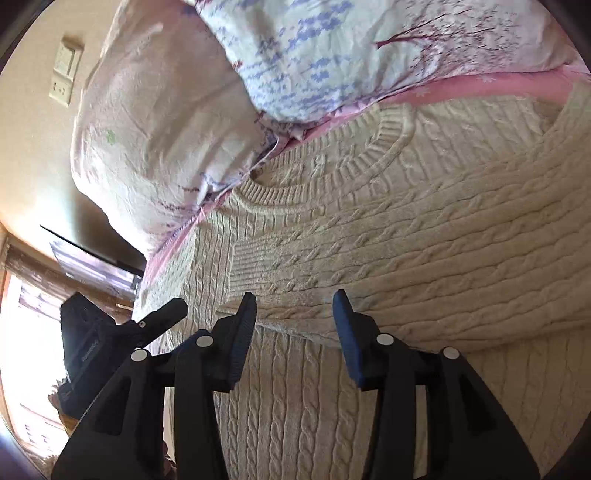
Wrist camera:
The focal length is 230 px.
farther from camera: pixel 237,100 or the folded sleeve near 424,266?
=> Pixel 237,100.
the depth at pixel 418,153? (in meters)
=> Around 0.157 meters.
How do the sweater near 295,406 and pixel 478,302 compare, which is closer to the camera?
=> Looks like pixel 478,302.
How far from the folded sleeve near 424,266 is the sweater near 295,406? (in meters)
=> Estimated: 0.131 meters.
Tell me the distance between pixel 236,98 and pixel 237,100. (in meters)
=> roughly 0.004 meters
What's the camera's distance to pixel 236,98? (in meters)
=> It's 0.246 meters away.
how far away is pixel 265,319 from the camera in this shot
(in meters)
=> Roughly 0.195 meters from the viewpoint.
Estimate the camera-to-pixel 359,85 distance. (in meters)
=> That's 0.177 meters.
